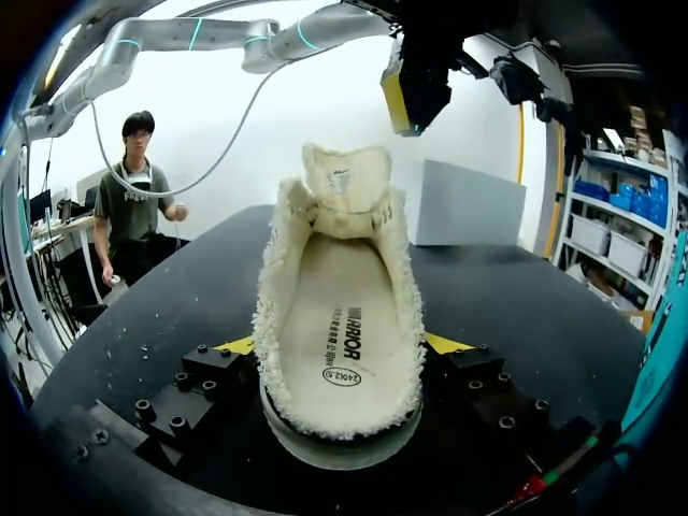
Which one is closer up, the spot at (x=359, y=103) or the spot at (x=158, y=319)?
A. the spot at (x=359, y=103) B. the spot at (x=158, y=319)
Answer: B
Distance of the spot at (x=424, y=124) relative to the spot at (x=359, y=103)?
A. 192.0 centimeters B. 116.3 centimeters
Answer: B
what depth is the spot at (x=424, y=124) at
A. 19.3 centimeters B. 7.5 centimeters C. 12.1 centimeters
Answer: C
Could you estimate how far the spot at (x=192, y=174) is from the camera?
A. 58.5 centimeters B. 29.1 centimeters C. 117.6 centimeters
Answer: C
